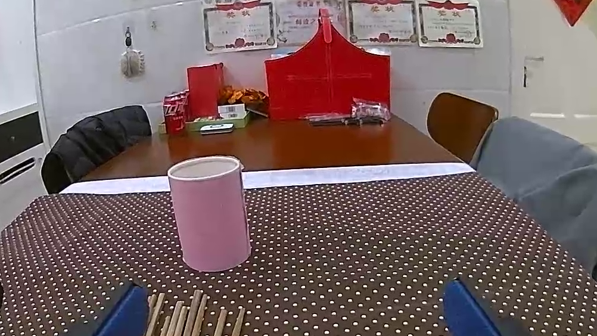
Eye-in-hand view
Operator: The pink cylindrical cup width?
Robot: 7.7 cm
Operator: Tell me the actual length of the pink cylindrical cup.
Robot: 13.3 cm
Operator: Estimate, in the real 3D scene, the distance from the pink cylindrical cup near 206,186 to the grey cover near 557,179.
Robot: 53.0 cm
